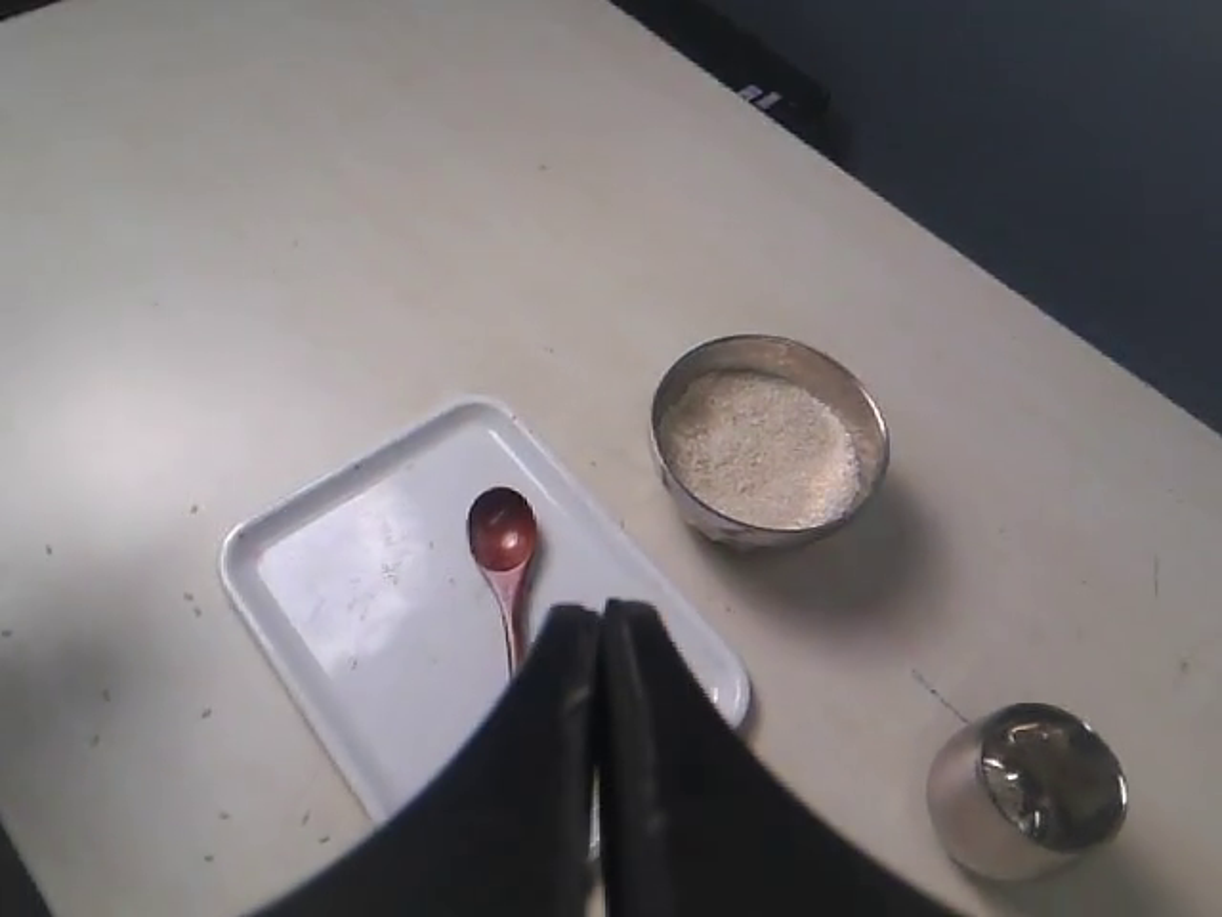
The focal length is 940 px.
[INFO] the steel bowl at pixel (799, 363) measured width: 13.7 cm.
[INFO] estimated depth of the steel bowl at pixel (799, 363): 58.6 cm.
